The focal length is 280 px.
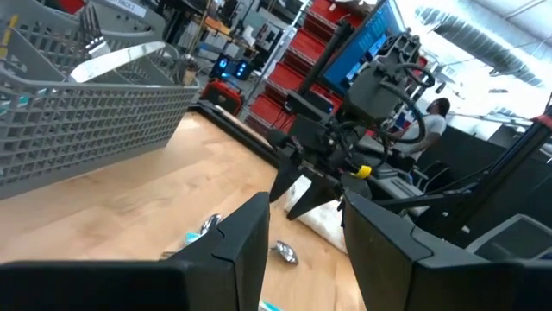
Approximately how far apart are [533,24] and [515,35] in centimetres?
17.4

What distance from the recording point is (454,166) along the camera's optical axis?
4082 mm

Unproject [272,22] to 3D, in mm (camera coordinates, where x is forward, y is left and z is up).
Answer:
(5056, 113, 2468)

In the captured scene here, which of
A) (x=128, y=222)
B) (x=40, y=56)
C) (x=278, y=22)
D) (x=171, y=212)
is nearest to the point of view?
(x=40, y=56)

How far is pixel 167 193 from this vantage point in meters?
0.41

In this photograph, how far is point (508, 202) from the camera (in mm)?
2501

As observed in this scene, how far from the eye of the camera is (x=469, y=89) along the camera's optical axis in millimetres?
4220

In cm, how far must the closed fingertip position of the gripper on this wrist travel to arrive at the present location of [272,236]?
38.4

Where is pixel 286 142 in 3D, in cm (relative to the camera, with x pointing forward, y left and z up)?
(43.4, -1.3, 2.4)

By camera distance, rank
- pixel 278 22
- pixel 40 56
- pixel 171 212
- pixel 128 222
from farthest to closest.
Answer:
pixel 278 22 > pixel 171 212 > pixel 128 222 > pixel 40 56

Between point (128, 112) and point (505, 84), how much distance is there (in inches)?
201.60

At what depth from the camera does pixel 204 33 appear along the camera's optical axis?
14.313 ft

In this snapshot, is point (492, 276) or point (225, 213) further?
point (225, 213)

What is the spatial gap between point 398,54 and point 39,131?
0.52m

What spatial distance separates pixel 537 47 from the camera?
130.79 inches

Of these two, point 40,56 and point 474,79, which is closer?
point 40,56

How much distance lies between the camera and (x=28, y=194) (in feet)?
0.93

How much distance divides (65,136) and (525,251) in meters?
2.74

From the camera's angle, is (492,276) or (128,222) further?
(128,222)

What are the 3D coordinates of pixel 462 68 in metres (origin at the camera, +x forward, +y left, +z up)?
(4.170, -2.776, 1.346)

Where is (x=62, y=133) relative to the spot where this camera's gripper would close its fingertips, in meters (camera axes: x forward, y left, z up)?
(0.166, 0.225, 0.044)

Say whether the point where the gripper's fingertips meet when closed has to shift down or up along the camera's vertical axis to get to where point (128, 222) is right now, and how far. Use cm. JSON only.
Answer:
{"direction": "down", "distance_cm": 5.6}

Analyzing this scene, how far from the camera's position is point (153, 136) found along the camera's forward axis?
44.9 centimetres

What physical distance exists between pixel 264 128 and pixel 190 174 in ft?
7.04

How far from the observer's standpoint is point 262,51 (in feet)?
16.96

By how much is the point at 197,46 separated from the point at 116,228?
4683 mm

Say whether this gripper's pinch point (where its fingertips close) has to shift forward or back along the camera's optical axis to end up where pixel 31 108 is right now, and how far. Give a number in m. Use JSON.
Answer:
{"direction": "forward", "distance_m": 0.119}
